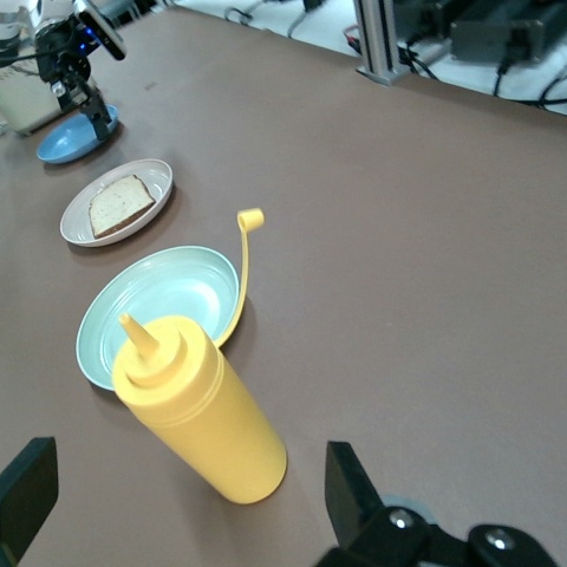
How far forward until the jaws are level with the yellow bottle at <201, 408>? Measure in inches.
3.3 in along the approach axis.

